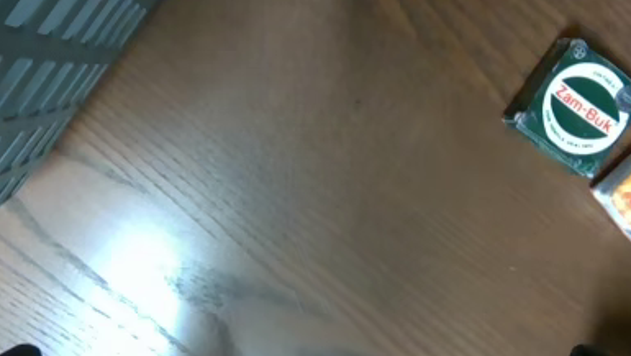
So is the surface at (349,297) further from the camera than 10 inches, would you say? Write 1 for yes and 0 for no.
1

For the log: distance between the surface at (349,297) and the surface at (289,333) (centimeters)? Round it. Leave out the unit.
5

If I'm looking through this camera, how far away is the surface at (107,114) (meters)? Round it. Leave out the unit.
0.33

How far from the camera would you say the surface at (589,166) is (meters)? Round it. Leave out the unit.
0.34

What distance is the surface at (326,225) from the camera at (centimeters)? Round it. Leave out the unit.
35

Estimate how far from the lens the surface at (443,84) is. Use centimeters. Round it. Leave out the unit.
35

